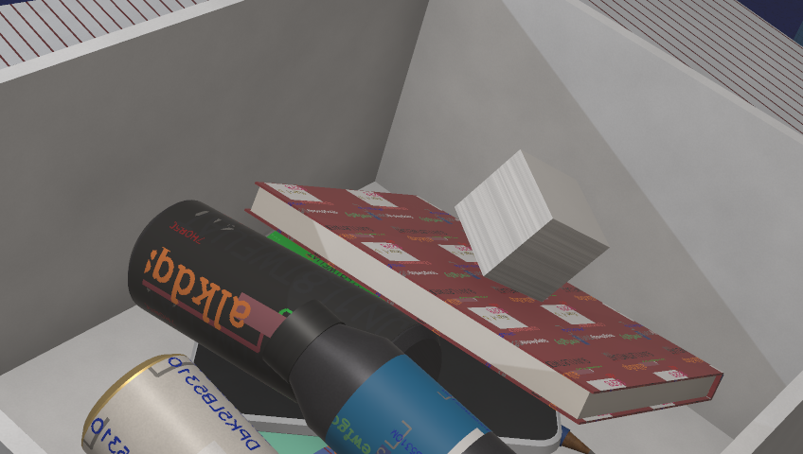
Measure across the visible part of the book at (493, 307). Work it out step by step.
Real size ≈ 19.0 cm
Edge pixels: (278, 183), (668, 408)
Size in the image = √((668 - 278)² + (408 - 183)²) = 450 px
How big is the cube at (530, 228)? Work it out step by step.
Real size ≈ 5.5 cm
Edge pixels: (488, 177), (570, 278)
Size in the image = √((570 - 488)² + (278 - 177)²) = 130 px
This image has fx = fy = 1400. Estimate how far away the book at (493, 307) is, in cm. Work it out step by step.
Distance from the camera = focal length × real size / size in the image = 1400 × 19.0 / 450 = 59.1 cm
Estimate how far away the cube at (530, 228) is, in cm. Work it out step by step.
Distance from the camera = focal length × real size / size in the image = 1400 × 5.5 / 130 = 59.2 cm
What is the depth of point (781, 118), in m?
1.015
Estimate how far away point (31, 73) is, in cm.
53.6
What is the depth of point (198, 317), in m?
0.570
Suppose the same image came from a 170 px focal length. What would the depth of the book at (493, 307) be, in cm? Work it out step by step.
Distance from the camera = focal length × real size / size in the image = 170 × 19.0 / 450 = 7.2 cm
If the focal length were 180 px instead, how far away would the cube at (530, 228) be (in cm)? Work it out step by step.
Distance from the camera = focal length × real size / size in the image = 180 × 5.5 / 130 = 7.6 cm
